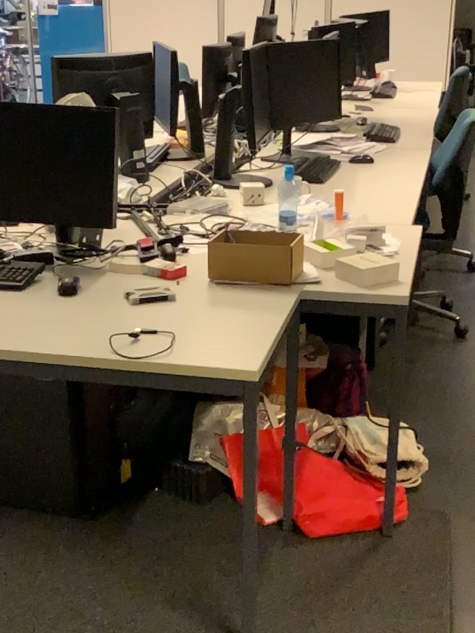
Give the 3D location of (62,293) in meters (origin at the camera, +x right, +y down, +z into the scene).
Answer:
(-0.46, -0.06, 2.57)

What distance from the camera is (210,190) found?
379cm

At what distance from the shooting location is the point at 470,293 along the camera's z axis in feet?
16.3

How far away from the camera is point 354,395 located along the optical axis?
298 cm

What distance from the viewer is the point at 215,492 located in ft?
9.91

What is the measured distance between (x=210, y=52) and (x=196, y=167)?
531 millimetres

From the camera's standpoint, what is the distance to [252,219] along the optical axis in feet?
11.0

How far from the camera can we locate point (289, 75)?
4.43m

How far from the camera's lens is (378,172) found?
4.26 metres

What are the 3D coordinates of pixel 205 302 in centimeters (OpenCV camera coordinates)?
(-8, -4, 252)

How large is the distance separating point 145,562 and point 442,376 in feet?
5.64

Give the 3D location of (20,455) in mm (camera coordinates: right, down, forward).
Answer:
(-643, 412, 2902)

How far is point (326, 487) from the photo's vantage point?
294 cm

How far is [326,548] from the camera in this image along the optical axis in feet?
9.04

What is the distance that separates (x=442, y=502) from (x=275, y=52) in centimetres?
227
